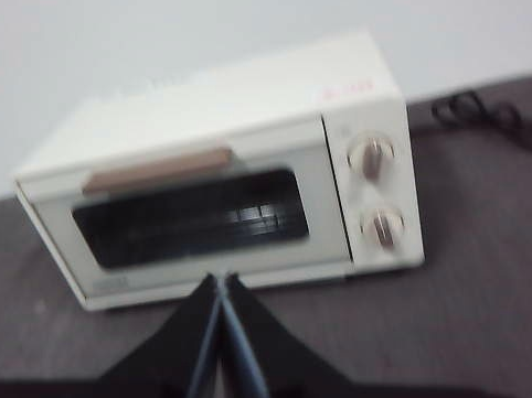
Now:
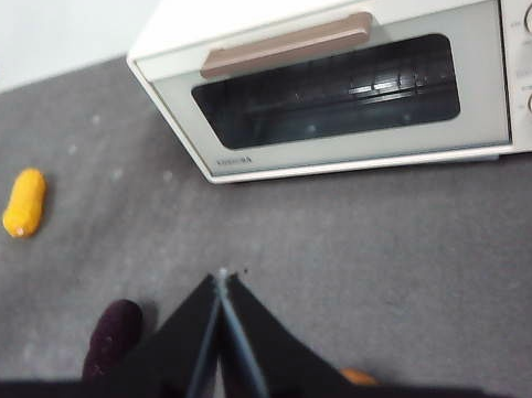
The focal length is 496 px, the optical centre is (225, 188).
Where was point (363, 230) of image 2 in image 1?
hidden
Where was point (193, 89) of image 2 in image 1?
[74, 211]
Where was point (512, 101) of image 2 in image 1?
[348, 226]
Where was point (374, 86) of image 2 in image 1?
[240, 214]
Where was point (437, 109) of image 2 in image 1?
[291, 232]
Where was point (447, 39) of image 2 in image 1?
[292, 171]
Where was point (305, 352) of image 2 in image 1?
on the gripper
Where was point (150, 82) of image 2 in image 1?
[32, 204]
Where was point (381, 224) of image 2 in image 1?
hidden
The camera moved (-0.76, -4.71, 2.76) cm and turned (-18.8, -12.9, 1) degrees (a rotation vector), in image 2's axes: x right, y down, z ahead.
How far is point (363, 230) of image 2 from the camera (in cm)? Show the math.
Match in image 1: hidden, so can't triangulate
Estimated depth ≈ 46.6 cm
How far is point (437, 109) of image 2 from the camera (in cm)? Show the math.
Match in image 1: (291, 232)
Lens distortion: small
Corrected for the turn = (291, 232) rotated by (18.8, 12.9, -1) degrees = (414, 61)
Shift in y = 61 - 109 = -48 px
Pixels from centre = 61 - 188 = -127 px
Depth = (focal length · move down - pixels from centre · move ahead) / shift = (496 · (-4.71) - (-127) · 2.76) / (-48) = (-2336.16 - (-350.52)) / (-48) = -1985.64 / (-48) = 41.4 cm
